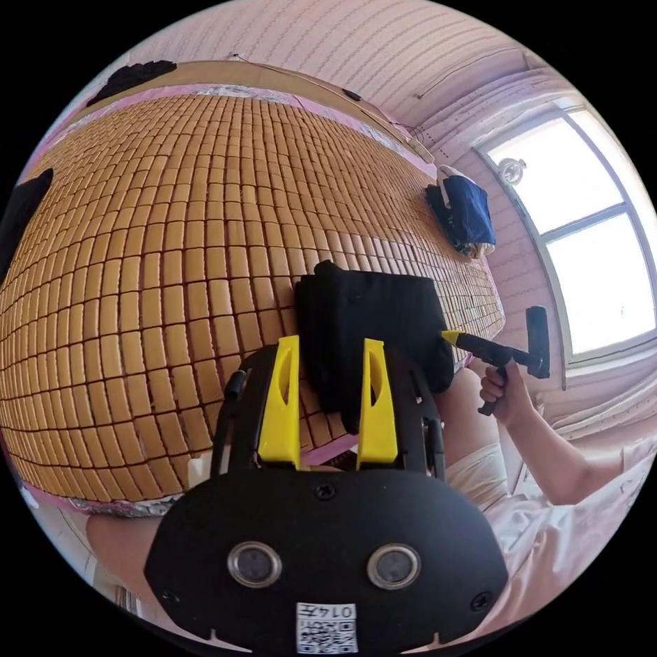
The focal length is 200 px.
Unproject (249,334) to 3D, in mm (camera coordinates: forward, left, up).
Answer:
(225, 95, -6)

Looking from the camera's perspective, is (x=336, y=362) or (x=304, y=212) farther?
(x=304, y=212)

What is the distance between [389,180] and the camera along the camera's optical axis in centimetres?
55.0

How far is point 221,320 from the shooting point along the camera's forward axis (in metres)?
0.210

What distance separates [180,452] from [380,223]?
1.822ft

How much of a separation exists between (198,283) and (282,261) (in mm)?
118

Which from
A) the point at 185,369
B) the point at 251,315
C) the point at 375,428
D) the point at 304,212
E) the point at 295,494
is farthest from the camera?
the point at 304,212

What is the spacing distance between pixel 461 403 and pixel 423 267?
0.380m

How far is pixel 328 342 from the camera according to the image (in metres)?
0.231

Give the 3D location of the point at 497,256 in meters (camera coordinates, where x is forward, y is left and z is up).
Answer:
(1.328, -1.545, 0.680)

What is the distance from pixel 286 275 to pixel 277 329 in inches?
3.11

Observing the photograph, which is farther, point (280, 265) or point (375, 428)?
point (280, 265)

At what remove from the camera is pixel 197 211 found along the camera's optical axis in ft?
0.713

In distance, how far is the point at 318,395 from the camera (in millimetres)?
241

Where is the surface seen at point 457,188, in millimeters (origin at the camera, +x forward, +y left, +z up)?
(524, -472, 526)

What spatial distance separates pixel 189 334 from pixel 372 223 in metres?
0.423

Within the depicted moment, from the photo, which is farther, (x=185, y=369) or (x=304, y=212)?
(x=304, y=212)

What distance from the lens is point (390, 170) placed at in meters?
0.588

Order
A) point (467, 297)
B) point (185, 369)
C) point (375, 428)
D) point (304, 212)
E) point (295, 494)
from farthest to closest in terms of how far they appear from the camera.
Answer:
point (467, 297) → point (304, 212) → point (185, 369) → point (375, 428) → point (295, 494)

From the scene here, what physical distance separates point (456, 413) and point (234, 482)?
0.541 m

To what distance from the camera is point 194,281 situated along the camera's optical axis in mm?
201

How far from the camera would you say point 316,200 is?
1.136 feet

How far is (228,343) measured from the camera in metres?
0.209
